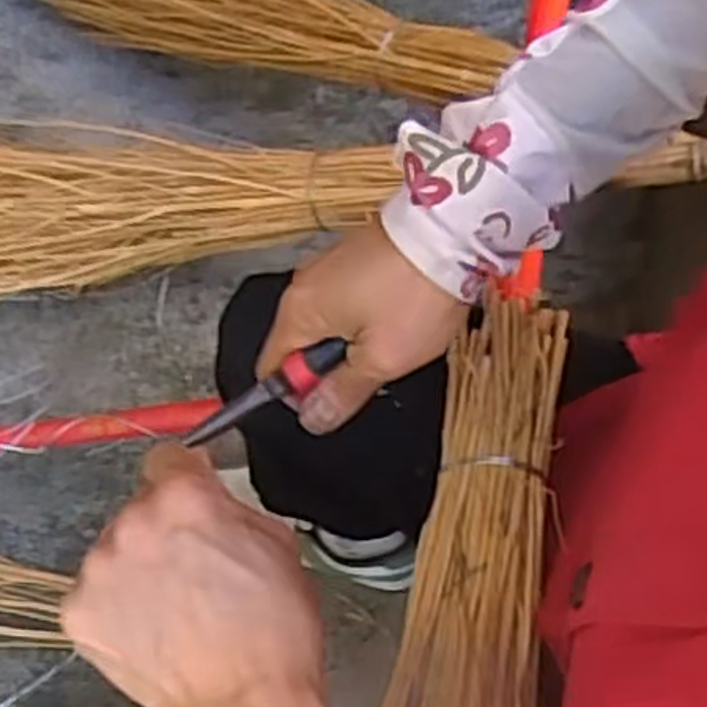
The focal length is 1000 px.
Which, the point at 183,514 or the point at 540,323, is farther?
the point at 540,323

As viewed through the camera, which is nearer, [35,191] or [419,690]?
[419,690]

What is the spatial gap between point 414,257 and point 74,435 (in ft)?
1.87

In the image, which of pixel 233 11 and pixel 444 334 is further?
pixel 233 11

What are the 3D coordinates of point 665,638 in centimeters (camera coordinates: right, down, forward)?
(8.6, 7.9, 28.5)

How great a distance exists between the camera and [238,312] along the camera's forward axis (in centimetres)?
61.2

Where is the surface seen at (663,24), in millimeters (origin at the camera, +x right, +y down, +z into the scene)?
(113, -121, 383)

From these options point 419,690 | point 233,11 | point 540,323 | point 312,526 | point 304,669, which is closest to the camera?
point 304,669

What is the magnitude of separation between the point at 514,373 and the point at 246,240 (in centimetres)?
45.4

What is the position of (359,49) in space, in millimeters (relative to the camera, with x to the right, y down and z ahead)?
(5, -284, 950)

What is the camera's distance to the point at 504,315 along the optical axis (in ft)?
1.68

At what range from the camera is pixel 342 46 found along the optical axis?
0.96 meters

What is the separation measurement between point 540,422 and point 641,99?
15.9cm

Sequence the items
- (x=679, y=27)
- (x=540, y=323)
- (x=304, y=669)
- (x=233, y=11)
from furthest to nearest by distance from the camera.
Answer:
(x=233, y=11), (x=540, y=323), (x=679, y=27), (x=304, y=669)

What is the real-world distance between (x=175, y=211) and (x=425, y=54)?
264 mm

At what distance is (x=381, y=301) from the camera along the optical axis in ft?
1.34

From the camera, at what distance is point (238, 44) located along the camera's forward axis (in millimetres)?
1033

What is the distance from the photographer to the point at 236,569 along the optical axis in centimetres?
35.0

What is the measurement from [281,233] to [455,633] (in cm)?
52.4

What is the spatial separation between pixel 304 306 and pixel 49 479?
2.107 ft

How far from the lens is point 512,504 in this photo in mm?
459

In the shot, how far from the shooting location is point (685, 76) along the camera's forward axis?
0.40 meters

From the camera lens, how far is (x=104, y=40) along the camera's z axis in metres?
1.15
